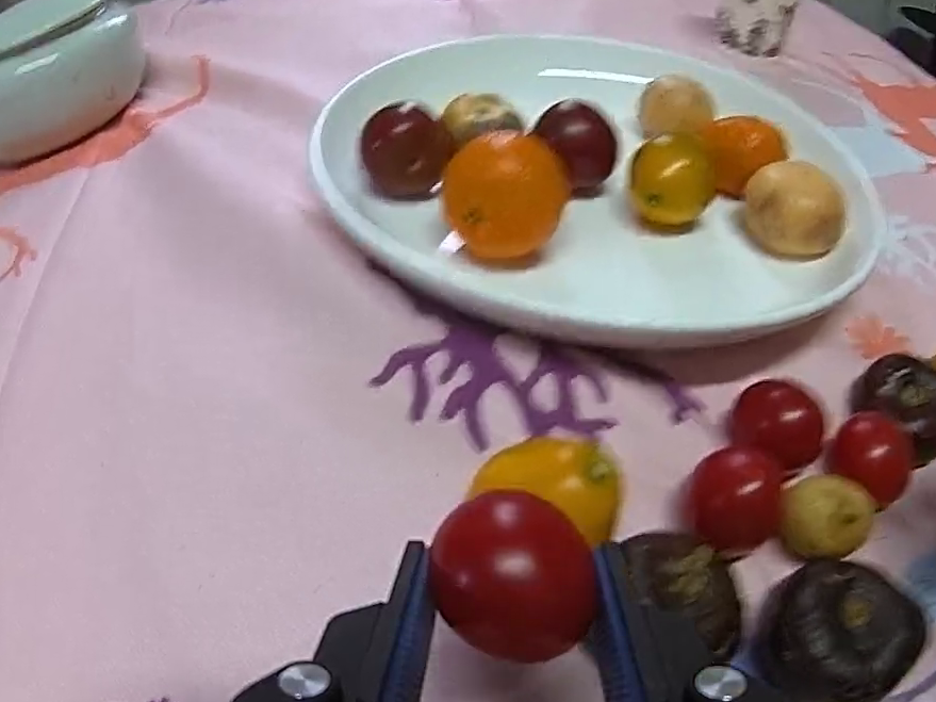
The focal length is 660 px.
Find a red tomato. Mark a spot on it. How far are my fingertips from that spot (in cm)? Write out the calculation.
Where the fingertips would meet: pixel (507, 562), depth ≈ 13.1 cm
Red tomato: pixel (512, 574), depth ≈ 10.3 cm
Ahead = object depth − fingertip depth = 10.3 − 13.1 = -2.8 cm
Right of the fingertips ≈ 0.1 cm
Down from the fingertips ≈ -0.5 cm
Total distance = √(ahead² + right² + down²) = √((-2.8)² + 0.1² + (-0.5)²) = 2.8 cm
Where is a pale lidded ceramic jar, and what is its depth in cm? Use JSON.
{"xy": [47, 74], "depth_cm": 27.1}
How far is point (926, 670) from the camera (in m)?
0.152
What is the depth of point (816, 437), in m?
0.184
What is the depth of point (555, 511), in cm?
11.4
